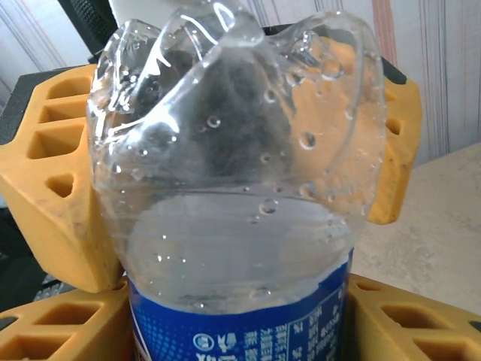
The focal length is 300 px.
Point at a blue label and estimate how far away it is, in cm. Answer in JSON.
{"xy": [240, 320], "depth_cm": 5.5}
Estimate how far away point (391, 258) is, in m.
0.515
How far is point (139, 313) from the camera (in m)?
0.062
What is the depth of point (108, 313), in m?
0.067
